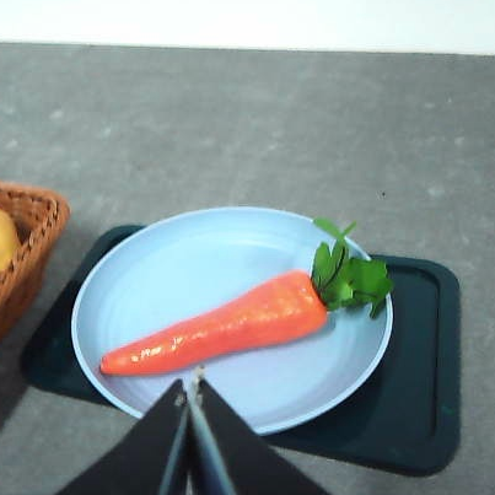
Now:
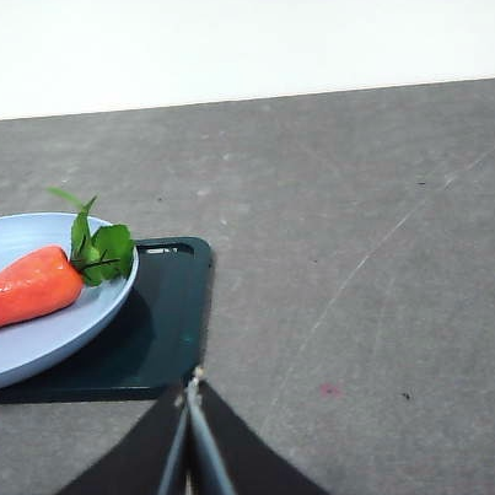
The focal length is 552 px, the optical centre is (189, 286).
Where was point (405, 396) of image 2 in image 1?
out of view
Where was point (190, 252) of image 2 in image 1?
[436, 284]
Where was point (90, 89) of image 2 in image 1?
[294, 23]
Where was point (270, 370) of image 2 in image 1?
out of view
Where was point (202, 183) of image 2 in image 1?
[432, 177]
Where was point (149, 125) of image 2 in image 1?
[359, 79]
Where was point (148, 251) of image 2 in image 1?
hidden
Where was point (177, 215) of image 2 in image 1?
[407, 220]
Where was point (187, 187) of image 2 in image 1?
[415, 180]
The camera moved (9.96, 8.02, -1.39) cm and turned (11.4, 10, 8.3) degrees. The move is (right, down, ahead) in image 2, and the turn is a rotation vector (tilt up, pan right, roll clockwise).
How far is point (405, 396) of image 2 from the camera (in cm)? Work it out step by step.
In image 1: out of view, so can't triangulate
Estimated depth ≈ 27.7 cm
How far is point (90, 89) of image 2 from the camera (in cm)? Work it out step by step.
In image 1: (294, 23)
Lens distortion: small
Corrected for the turn = (294, 23) rotated by (-11.4, -10, -8.3) degrees = (164, 145)
Parallax in x = 164 - 90 = 74 px
Pixels from centre = 164 - 189 = -25 px
Depth = (focal length · move right - pixels from centre · move ahead) / parallax = (552 · 9.96 - (-25) · (-1.39)) / 74 = (5497.92 - 34.75) / 74 = 5463.17 / 74 = 73.8 cm
